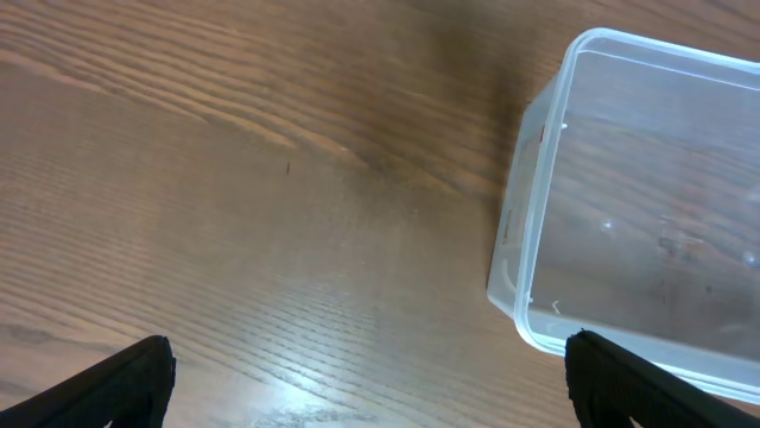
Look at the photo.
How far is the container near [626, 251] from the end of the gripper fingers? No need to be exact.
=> 289 mm
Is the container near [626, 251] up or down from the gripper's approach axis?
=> down
